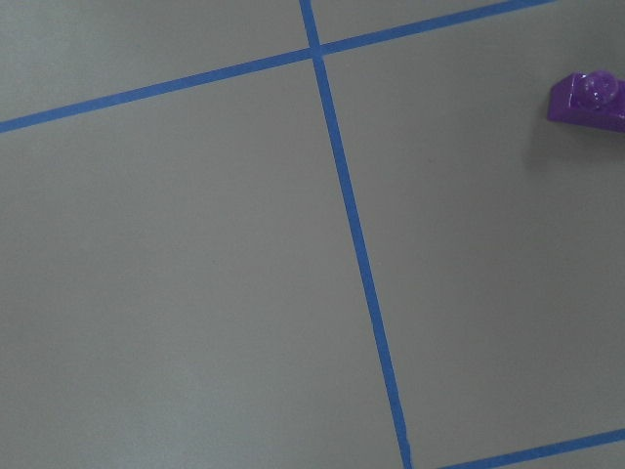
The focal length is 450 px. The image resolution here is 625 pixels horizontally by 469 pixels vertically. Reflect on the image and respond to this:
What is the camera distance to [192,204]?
0.421 meters

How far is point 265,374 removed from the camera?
0.420m

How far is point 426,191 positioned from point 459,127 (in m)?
0.065

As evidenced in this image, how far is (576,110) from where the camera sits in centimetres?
37.3

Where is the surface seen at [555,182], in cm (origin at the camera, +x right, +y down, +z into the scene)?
(21.9, -5.0, 41.0)

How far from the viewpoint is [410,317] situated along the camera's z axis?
41.5 cm

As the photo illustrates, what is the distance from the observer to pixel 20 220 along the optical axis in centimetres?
42.6

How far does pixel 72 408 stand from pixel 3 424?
70mm

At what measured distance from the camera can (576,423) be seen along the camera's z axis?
0.411 metres

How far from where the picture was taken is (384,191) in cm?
41.5

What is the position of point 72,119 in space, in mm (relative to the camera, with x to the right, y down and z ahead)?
(-224, -110, 424)

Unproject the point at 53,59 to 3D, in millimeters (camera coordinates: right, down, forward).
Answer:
(-243, -167, 424)

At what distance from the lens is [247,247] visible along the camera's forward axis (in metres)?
0.419

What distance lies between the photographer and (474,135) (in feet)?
1.351

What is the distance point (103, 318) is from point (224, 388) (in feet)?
0.430

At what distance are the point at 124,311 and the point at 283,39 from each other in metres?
0.291

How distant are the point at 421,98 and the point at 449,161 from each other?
0.063 m

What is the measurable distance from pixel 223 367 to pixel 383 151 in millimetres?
248
